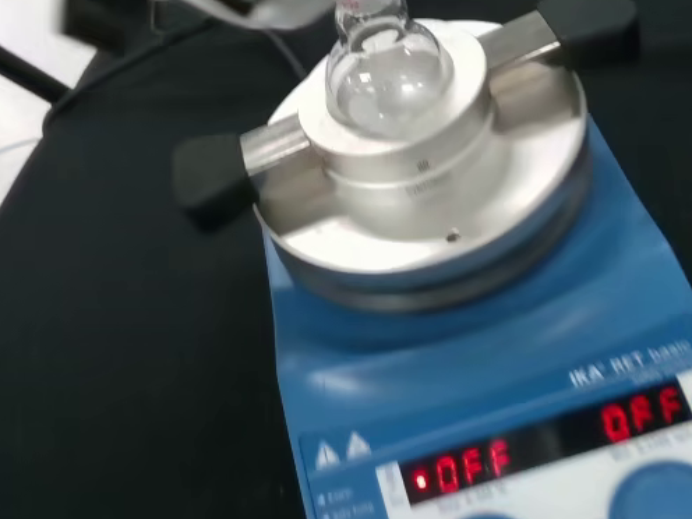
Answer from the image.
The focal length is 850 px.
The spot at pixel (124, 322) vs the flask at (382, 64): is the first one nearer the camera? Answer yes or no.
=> no
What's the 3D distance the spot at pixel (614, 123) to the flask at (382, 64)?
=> 18 centimetres
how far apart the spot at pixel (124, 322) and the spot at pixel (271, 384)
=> 10 centimetres
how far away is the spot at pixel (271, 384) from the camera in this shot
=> 41 centimetres
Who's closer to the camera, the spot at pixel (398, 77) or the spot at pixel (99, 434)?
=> the spot at pixel (398, 77)
